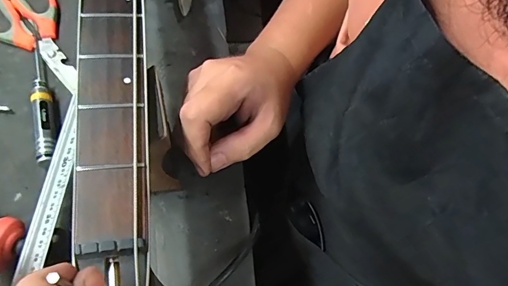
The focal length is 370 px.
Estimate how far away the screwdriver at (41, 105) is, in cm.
35.4
